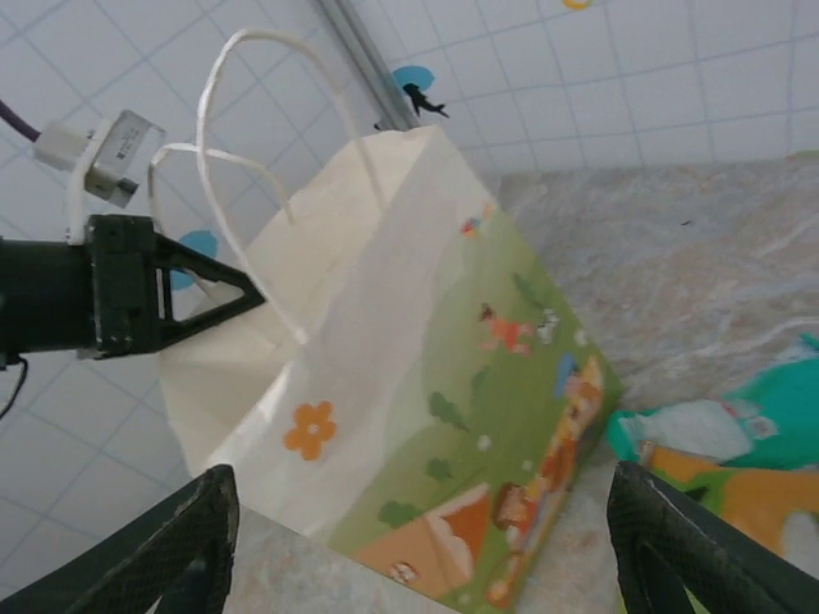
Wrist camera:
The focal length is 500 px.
Describe the teal packet's position with the gripper's fingertips as the reference point: three values x, y, z in centimeters, camera axes x right, y down, z forward.
(21.7, 3.9, 21.6)
